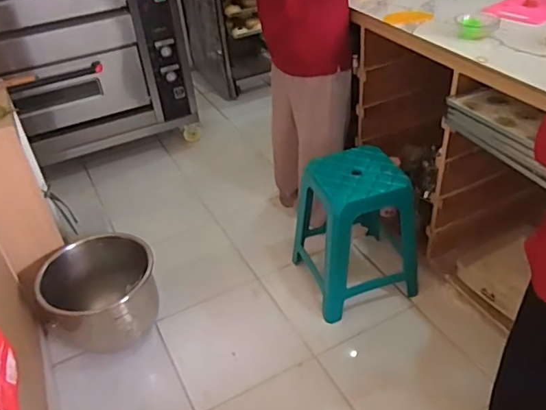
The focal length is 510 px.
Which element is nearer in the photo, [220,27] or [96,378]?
[96,378]

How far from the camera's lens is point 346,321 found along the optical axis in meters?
1.707

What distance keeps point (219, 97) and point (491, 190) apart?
172.7 centimetres

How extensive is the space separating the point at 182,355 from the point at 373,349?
0.606 meters

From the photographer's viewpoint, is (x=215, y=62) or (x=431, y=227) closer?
(x=431, y=227)

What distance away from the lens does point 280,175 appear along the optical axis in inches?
82.91

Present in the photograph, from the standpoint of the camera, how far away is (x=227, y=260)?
6.399 ft

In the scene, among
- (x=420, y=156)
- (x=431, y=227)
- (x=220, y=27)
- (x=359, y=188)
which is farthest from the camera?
(x=220, y=27)

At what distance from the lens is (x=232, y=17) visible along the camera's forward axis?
2615mm

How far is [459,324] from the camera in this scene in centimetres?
166.5

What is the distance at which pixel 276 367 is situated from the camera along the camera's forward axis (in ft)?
5.201

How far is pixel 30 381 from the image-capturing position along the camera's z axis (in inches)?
49.66

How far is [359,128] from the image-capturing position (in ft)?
6.201

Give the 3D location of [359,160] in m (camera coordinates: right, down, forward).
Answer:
(0.274, -0.141, 1.634)

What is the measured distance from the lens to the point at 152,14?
6.863 ft

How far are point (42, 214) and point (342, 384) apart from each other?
1047mm

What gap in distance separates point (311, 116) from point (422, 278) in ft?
2.267

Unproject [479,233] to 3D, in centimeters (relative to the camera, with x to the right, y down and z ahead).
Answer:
(67.0, 9.3, 165.5)

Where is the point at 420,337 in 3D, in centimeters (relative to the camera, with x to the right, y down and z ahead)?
(47.7, 43.0, 165.2)

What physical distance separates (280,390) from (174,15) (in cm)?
150.4

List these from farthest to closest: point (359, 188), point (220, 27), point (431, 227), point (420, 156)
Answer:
point (220, 27) > point (420, 156) > point (431, 227) > point (359, 188)

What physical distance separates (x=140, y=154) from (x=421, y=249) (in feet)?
4.713
